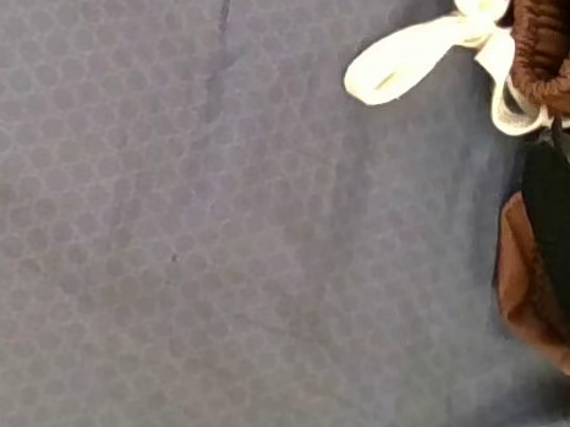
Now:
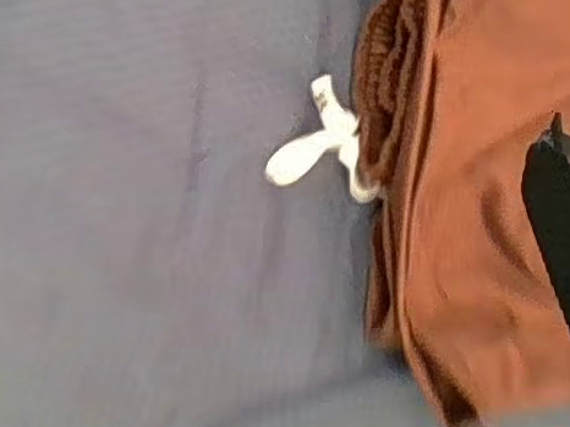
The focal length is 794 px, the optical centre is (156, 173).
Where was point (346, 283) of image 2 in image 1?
[458, 270]
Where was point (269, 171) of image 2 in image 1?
[351, 83]
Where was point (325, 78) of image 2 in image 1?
out of view
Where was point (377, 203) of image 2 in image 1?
[522, 140]
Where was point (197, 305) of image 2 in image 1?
[213, 314]
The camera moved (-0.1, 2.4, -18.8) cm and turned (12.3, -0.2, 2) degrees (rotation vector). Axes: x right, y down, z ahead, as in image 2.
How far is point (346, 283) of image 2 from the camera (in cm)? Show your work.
Same point in image 1: (458, 270)
Lens distortion: small
With the camera's turn undone = (458, 270) rotated by (-12.3, 0.2, -2) degrees = (483, 439)
Shift in y = 439 − 283 = 156 px
Pixels from centre = 439 − 173 = 266 px
Depth = (focal length × move down − pixels from centre × move ahead) / shift = (794 × 2.4 − 266 × (-18.8)) / 156 = (1905.6 − (-5000.8)) / 156 = 6906.4 / 156 = 44.3 cm
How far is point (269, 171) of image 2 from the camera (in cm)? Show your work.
Same point in image 1: (351, 83)
Lens distortion: small
With the camera's turn undone = (351, 83) rotated by (-12.3, 0.2, -2) degrees = (353, 247)
Shift in x = 353 − 269 = 84 px
Pixels from centre = 353 − 156 = 197 px
Depth = (focal length × move right − pixels from centre × move ahead) / shift = (794 × (-0.1) − 197 × (-18.8)) / 84 = (-79.4 − (-3703.6)) / 84 = 3624.2 / 84 = 43.1 cm
